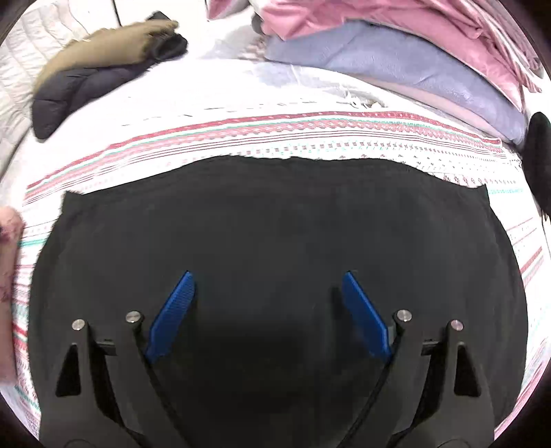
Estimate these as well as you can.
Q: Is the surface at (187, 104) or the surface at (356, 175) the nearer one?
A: It looks like the surface at (356, 175) is nearer.
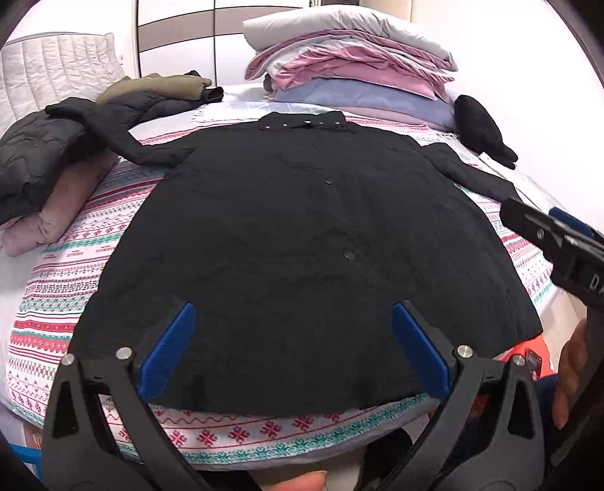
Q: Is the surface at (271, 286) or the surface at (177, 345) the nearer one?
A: It looks like the surface at (177, 345) is nearer.
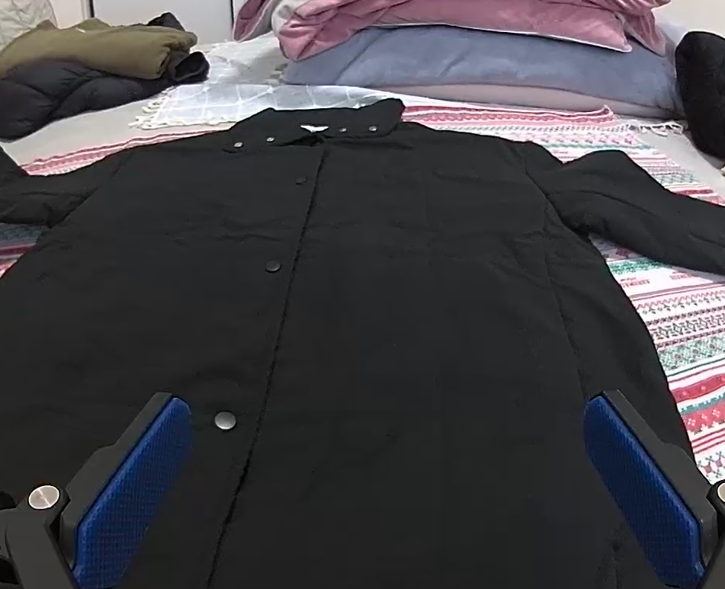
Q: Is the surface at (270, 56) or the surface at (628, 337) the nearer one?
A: It looks like the surface at (628, 337) is nearer.
